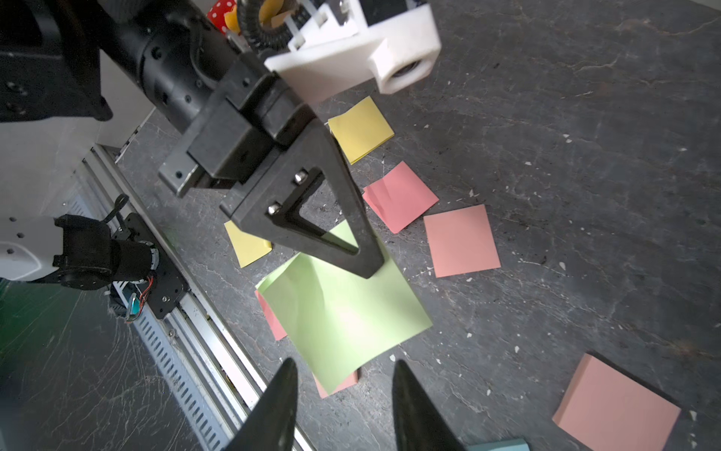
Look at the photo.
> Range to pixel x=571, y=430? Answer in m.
Approx. 0.261 meters.
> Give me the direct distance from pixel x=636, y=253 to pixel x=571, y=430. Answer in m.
Approx. 0.193 meters.
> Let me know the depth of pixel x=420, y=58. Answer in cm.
Approx. 12.3 centimeters.
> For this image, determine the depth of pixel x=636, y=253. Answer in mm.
Approx. 282 millimeters.
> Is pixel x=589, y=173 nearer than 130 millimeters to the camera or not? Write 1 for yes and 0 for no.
0
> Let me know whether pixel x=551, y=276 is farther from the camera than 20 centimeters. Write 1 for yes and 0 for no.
1
